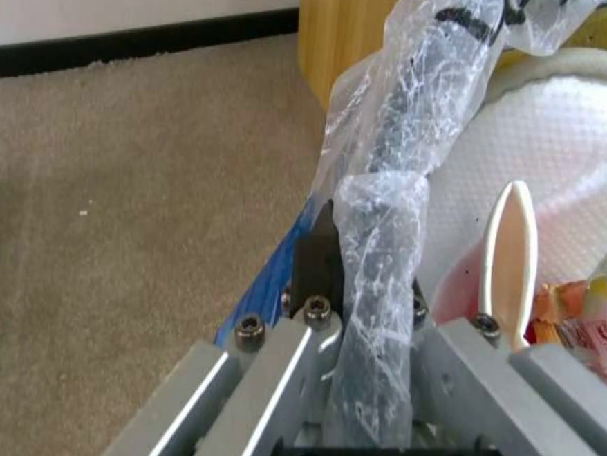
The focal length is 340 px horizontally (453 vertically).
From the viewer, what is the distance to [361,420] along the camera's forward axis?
81mm

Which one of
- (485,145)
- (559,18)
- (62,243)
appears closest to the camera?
(559,18)

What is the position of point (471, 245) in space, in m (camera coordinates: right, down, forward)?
(0.076, 0.006, 0.150)

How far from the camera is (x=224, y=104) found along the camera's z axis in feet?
2.340

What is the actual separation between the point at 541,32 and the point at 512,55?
0.016 m

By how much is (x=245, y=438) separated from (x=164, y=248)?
49.0 centimetres

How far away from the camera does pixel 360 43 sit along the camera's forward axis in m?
0.554

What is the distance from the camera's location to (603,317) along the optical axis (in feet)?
0.394

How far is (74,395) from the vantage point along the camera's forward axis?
1.288ft

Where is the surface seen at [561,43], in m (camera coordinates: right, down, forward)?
(0.095, -0.051, 0.122)

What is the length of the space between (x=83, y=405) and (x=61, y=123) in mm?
449

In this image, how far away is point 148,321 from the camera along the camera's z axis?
0.446 m

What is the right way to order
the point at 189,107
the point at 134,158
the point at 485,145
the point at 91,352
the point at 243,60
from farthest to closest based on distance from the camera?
the point at 243,60, the point at 189,107, the point at 134,158, the point at 91,352, the point at 485,145

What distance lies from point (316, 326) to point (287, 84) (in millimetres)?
733

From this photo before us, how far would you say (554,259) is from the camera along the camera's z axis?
15.0 cm

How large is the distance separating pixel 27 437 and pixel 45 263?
7.45 inches

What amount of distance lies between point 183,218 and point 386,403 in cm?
51.1

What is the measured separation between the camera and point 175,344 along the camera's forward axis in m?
0.432

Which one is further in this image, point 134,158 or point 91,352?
point 134,158

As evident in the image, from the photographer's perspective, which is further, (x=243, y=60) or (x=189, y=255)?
(x=243, y=60)

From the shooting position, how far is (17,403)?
38.5cm

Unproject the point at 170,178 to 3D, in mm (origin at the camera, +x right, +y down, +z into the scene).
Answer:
(-230, -65, 590)

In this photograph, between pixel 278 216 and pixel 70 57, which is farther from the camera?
pixel 70 57
